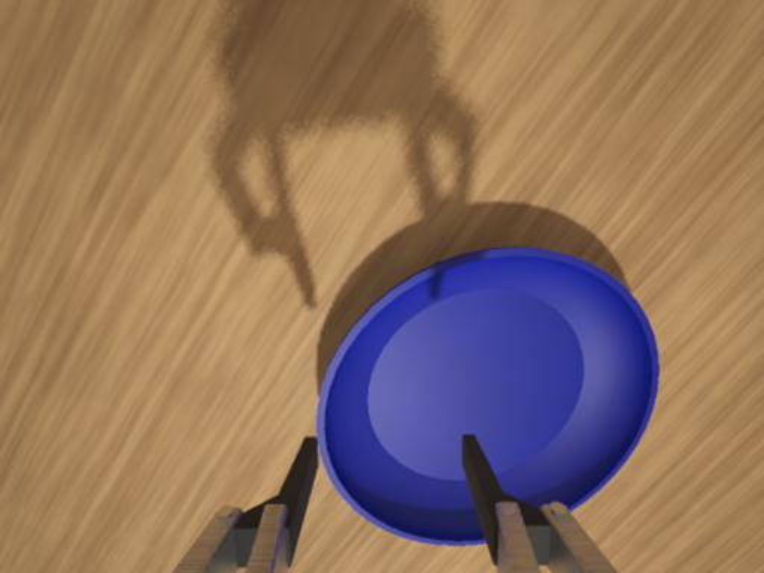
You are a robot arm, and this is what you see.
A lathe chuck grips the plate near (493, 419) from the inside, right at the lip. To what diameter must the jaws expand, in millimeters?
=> 193 mm
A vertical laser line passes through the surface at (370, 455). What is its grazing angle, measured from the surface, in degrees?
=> 62 deg
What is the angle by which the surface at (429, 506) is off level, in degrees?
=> 37 deg
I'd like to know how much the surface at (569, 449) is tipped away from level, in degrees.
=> 30 deg
